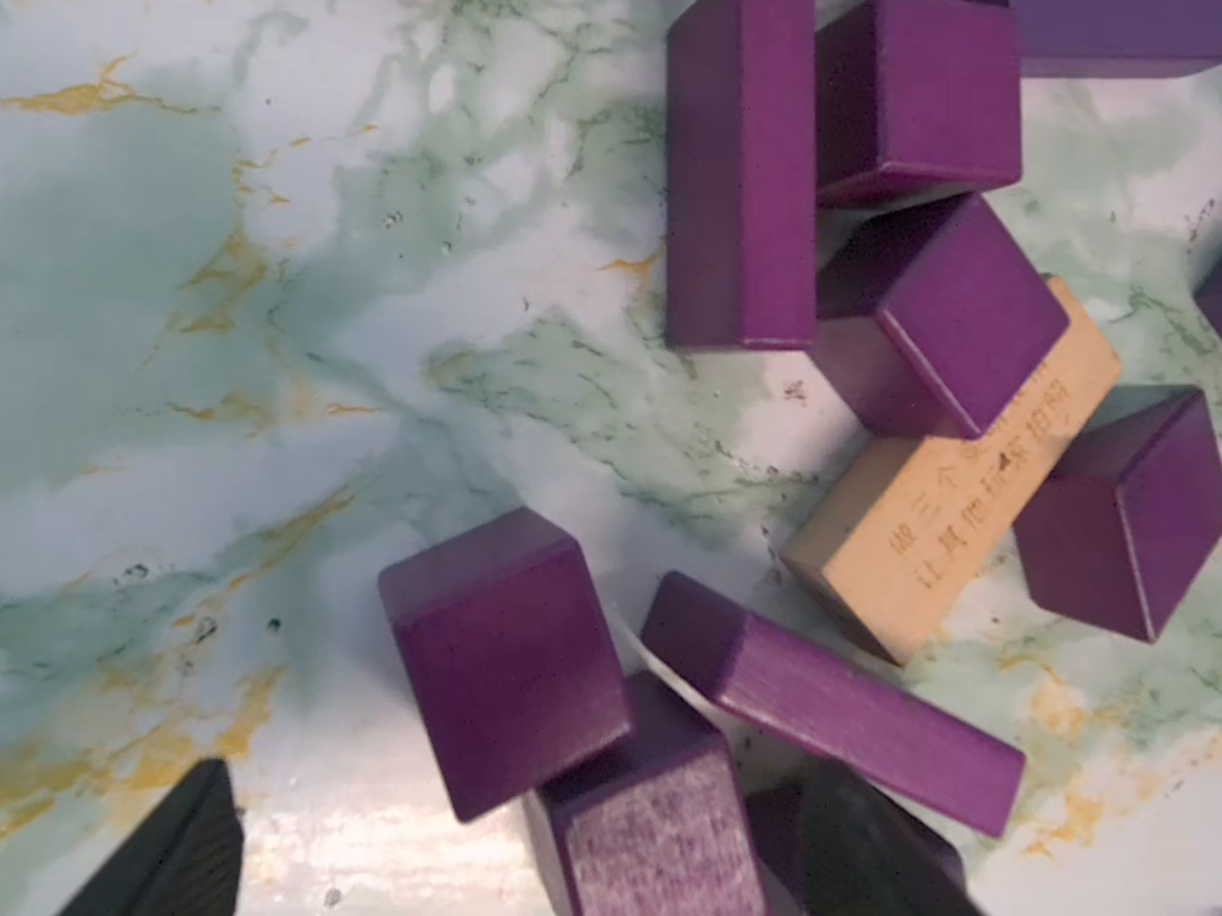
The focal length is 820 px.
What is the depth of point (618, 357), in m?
0.156
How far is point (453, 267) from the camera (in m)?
0.149
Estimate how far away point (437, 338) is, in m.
0.148
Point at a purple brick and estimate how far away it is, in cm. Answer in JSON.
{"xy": [648, 858], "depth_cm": 12.1}
